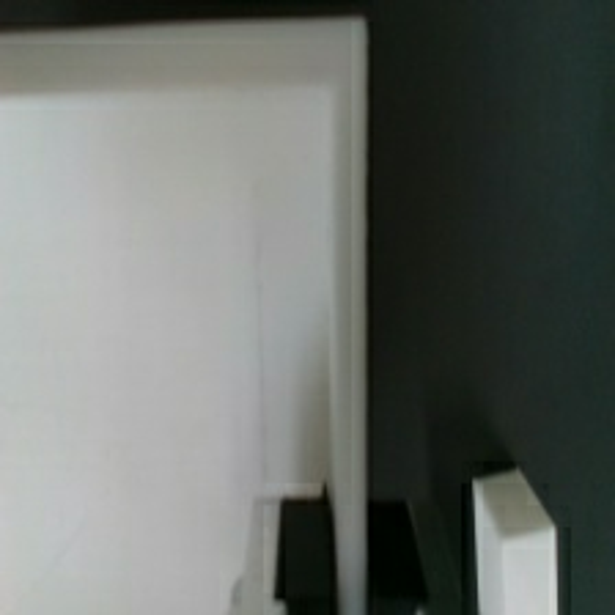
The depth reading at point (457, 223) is 17.8 cm.
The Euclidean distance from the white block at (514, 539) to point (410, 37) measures 11.8 cm.
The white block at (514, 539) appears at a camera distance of 17.1 cm.
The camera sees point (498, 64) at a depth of 17.1 cm.
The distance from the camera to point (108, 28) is 15.6 cm.
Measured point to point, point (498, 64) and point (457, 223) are 3.8 cm apart.
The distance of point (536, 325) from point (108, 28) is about 18.1 cm.
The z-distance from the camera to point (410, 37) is 16.9 cm.
